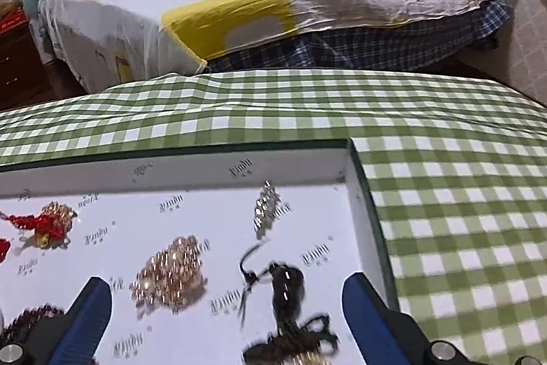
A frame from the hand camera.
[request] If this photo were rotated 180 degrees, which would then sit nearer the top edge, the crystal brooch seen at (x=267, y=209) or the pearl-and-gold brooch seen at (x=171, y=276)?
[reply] the pearl-and-gold brooch
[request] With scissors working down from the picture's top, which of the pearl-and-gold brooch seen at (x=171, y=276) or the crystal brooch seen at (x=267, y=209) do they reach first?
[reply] the crystal brooch
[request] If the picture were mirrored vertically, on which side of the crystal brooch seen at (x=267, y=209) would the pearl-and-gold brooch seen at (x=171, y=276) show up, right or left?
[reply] left
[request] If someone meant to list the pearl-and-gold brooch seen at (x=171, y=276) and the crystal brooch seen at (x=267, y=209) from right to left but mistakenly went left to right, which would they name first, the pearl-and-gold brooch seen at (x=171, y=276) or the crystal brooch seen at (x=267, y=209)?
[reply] the pearl-and-gold brooch
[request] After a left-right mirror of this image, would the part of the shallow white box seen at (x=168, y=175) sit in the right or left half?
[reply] right
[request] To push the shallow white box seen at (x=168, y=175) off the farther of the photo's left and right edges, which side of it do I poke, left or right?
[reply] left
